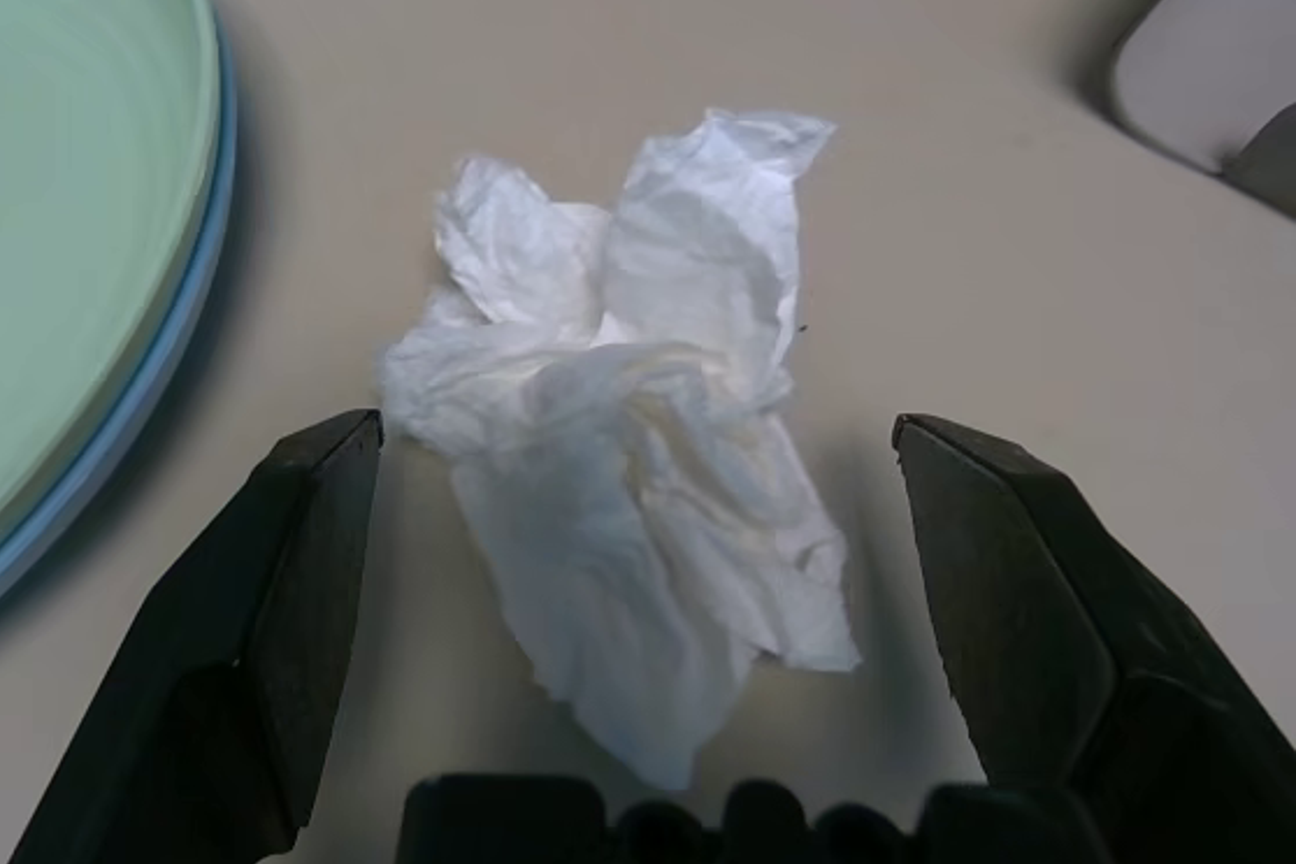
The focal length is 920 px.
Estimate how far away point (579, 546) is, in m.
0.121
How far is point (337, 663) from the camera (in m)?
0.097
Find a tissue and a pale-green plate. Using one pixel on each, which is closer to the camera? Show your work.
Tissue: pixel (591, 372), depth ≈ 12.0 cm
Pale-green plate: pixel (12, 40), depth ≈ 16.9 cm
Comparison: 12.0 < 16.9
Closer: tissue
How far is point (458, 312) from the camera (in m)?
0.142
